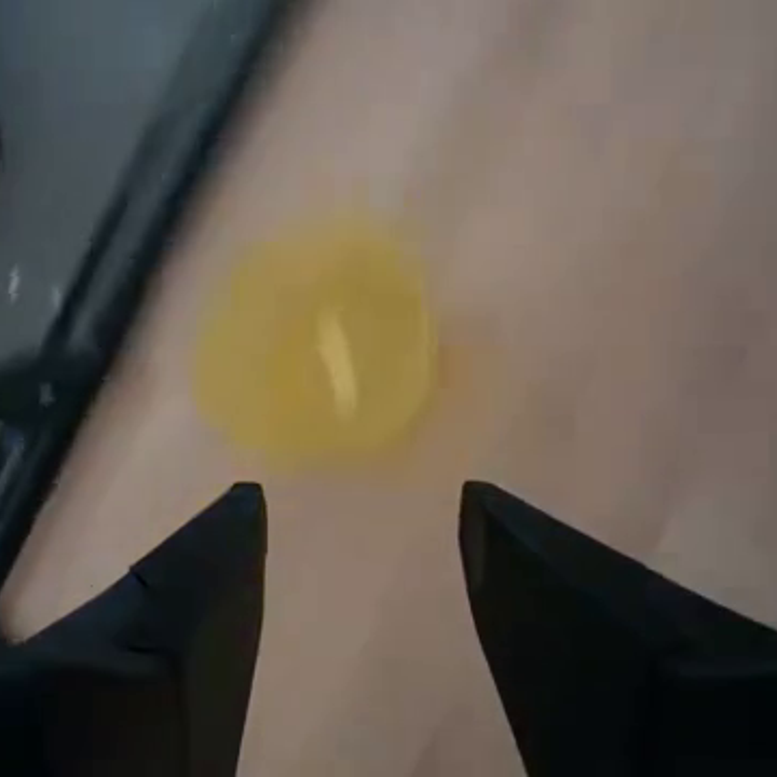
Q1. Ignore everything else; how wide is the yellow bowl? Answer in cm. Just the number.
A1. 13.3

